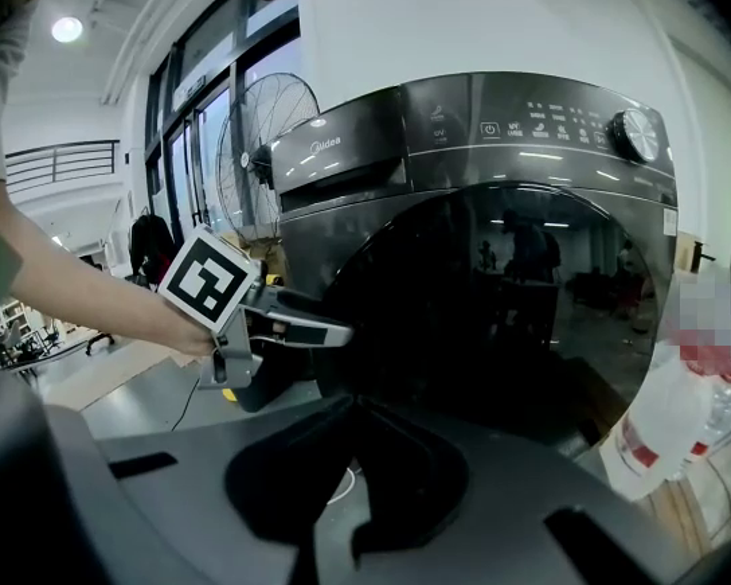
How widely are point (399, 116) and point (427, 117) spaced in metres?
0.031

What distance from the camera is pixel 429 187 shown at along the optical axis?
7.75 inches

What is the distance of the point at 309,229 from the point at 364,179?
101 mm

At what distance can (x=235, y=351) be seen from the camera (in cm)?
16.3

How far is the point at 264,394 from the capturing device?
0.846 m

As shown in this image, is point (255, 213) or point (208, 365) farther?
point (255, 213)

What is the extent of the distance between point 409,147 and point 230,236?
1308 mm

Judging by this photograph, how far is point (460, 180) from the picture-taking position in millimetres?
183

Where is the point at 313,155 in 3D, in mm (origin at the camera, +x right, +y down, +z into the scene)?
(-67, -183, 235)

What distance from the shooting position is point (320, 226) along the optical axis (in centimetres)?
26.3

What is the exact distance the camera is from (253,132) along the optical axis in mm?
1360

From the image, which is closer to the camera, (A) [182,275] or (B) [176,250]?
(A) [182,275]

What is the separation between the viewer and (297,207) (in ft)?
0.907

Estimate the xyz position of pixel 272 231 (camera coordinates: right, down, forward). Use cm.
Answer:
(-63.9, -42.0, 128.7)

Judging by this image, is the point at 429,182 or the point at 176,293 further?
the point at 429,182

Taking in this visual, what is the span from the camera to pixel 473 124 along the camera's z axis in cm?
15.9

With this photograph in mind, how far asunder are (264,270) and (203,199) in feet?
8.217

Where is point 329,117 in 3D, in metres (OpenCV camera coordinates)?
(-0.043, -0.224, 0.211)

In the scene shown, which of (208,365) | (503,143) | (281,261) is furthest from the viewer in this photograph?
(281,261)

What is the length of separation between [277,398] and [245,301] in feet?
3.151

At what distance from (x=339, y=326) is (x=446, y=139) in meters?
0.229

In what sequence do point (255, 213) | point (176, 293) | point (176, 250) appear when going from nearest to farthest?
point (176, 293), point (255, 213), point (176, 250)

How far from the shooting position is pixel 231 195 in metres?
1.631
